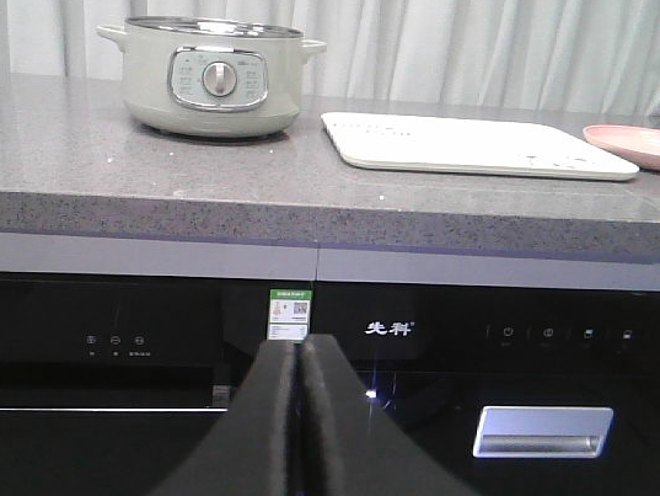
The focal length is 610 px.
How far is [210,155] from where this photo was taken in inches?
27.89

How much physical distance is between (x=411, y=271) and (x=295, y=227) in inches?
5.38

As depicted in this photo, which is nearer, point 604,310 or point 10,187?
point 10,187

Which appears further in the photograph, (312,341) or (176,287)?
(176,287)

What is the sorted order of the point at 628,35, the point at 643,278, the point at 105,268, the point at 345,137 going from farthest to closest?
the point at 628,35 > the point at 345,137 > the point at 643,278 > the point at 105,268

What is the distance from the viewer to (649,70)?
1.253 m

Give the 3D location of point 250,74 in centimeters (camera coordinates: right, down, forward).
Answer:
(-9.6, -20.7, 71.6)

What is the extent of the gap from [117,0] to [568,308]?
898 millimetres

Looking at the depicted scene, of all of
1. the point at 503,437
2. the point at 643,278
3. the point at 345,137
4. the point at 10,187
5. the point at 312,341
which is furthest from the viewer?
the point at 345,137

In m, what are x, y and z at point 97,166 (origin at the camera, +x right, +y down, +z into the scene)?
(-0.246, -0.086, 0.628)

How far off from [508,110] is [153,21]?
70.8cm

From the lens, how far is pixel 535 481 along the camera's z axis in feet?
2.589

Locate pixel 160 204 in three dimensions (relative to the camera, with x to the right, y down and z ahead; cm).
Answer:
(-16.0, -4.0, 56.5)

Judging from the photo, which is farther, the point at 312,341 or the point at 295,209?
the point at 295,209

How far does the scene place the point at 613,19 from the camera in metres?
1.204

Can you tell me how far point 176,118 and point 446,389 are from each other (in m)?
0.451

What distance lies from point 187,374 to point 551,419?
430 mm

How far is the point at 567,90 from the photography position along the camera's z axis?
49.20 inches

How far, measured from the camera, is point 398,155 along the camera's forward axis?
75.7 cm

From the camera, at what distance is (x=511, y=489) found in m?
0.790

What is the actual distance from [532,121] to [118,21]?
0.767 m

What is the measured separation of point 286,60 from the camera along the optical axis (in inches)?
29.78

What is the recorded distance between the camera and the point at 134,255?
0.589 m
